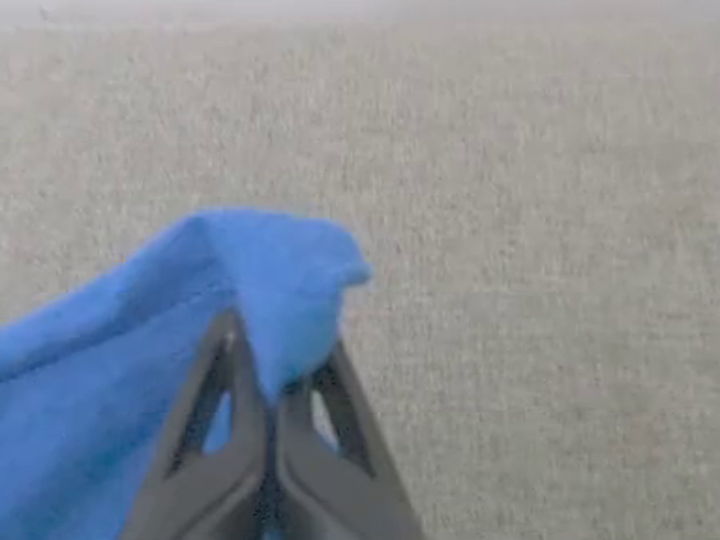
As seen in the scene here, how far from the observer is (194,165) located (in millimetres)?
275

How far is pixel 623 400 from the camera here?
0.776 ft

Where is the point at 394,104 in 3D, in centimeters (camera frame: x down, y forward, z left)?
(-5.2, 29.2, -1.1)

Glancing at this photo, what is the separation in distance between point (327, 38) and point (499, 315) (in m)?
0.12

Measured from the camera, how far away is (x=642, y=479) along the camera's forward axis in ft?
0.74

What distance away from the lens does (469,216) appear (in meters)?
0.27

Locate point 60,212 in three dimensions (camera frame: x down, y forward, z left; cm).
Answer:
(-1.7, 26.5, 8.8)

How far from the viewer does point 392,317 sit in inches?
9.69

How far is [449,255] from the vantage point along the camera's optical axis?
258 mm

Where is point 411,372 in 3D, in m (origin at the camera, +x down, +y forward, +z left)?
(0.026, 0.238, -0.012)

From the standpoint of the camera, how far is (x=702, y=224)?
0.876 ft

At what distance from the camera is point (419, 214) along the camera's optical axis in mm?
266

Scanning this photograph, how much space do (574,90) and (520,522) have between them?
0.466 ft

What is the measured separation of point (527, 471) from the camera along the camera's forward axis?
8.91 inches
